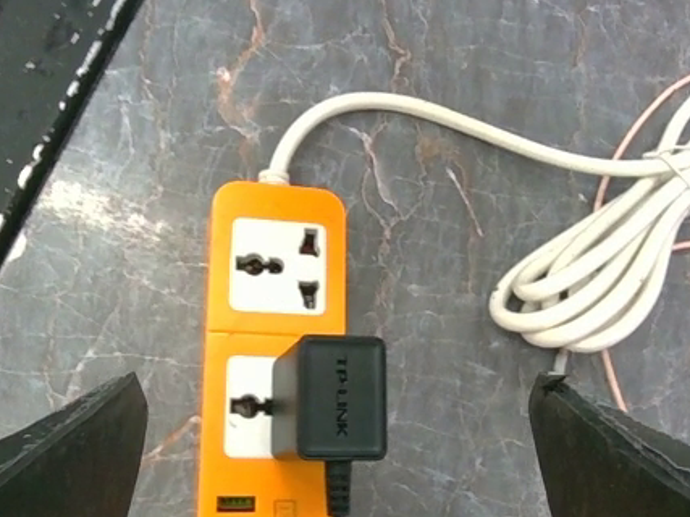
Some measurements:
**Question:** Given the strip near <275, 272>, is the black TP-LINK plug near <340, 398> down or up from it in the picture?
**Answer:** Down.

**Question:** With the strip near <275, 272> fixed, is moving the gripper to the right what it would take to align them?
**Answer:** No.

